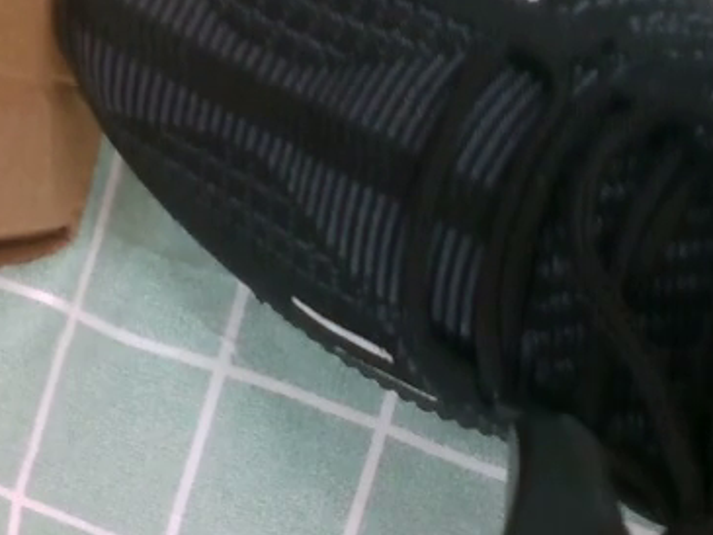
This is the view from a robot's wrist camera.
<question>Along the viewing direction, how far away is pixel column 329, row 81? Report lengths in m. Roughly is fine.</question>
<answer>0.20 meters.</answer>
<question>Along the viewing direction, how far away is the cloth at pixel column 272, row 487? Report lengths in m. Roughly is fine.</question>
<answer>0.27 meters.</answer>
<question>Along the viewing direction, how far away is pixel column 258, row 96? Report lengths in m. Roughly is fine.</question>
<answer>0.20 meters.</answer>
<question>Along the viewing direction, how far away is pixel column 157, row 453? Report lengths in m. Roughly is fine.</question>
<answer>0.28 meters.</answer>
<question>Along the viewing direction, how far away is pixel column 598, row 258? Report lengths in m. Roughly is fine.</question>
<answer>0.16 meters.</answer>
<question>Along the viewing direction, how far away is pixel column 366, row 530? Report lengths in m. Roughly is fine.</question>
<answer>0.26 meters.</answer>
